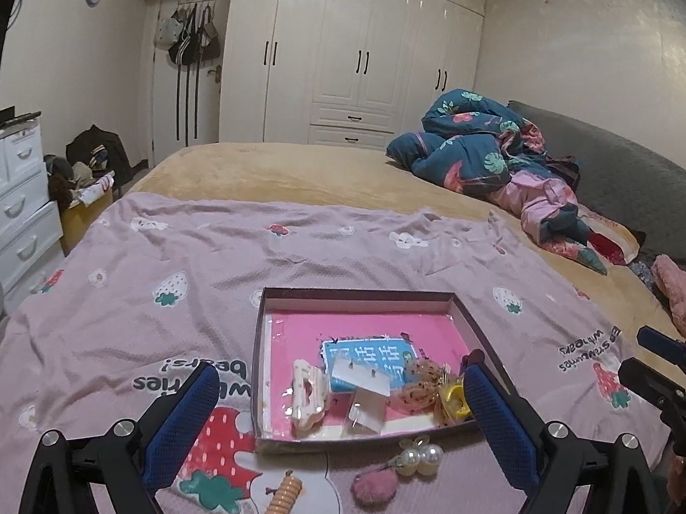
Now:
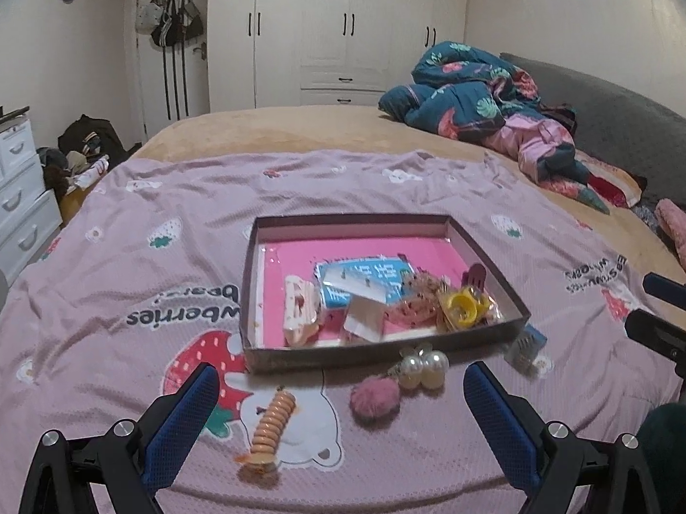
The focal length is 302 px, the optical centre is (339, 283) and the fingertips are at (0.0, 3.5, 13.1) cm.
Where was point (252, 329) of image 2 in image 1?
[261, 411]
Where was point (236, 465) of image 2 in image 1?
out of view
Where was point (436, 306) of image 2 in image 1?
[435, 396]
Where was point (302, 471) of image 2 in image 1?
out of view
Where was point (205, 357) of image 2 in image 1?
[214, 433]
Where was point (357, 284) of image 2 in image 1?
[363, 376]
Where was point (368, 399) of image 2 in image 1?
[369, 490]
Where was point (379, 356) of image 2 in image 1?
[380, 444]
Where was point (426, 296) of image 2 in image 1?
[427, 386]
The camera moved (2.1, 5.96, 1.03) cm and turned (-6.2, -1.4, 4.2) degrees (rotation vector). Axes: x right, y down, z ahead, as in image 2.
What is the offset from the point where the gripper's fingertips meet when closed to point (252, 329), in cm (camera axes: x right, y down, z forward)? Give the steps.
Match in image 1: (261, 411)
Lens distortion: too large to triangulate
Estimated depth ≈ 29.0 cm
Right of the camera ≈ -8.7 cm
Down from the camera ≈ 4.5 cm
Offset = (right, down, depth) - fingertips = (-8.7, 4.5, 29.0) - (0.0, 3.5, 13.1) = (-8.7, 1.0, 15.9) cm
Is that point where the fingertips would close? no
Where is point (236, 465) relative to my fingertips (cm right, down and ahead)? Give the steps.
Match in image 1: out of view, so can't triangulate
Estimated depth ≈ 18.8 cm
Right of the camera ≈ -7.8 cm
Down from the camera ≈ 13.7 cm
Offset = (right, down, depth) - fingertips = (-7.8, 13.7, 18.8) - (0.0, 3.5, 13.1) = (-7.8, 10.2, 5.7) cm
Is that point where the fingertips would close? no
